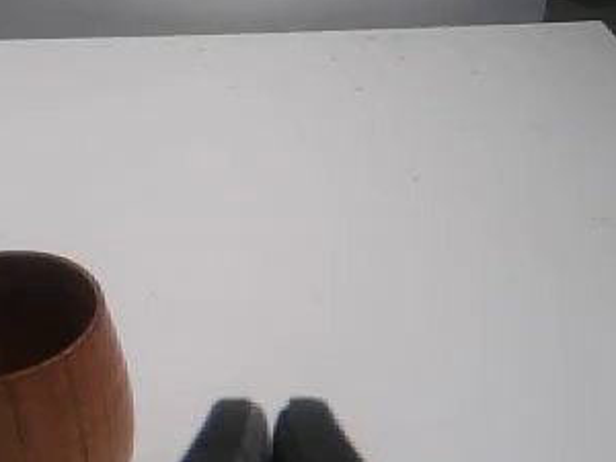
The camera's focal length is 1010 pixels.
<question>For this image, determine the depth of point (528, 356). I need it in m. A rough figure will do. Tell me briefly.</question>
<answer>Point (528, 356) has a depth from the camera of 0.42 m.</answer>
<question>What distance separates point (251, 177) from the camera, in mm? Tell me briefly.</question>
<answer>In this image, the depth of point (251, 177) is roughly 532 mm.</answer>
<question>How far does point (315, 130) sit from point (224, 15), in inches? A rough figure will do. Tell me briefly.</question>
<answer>distance from point (224, 15) to point (315, 130) is roughly 7 in</answer>
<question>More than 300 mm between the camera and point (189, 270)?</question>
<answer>yes</answer>
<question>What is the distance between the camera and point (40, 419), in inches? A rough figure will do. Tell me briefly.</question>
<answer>Relative to the camera, point (40, 419) sits at a depth of 11 in.</answer>
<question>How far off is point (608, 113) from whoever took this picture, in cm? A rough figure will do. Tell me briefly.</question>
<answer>Along the camera's viewing axis, point (608, 113) is 60 cm out.</answer>
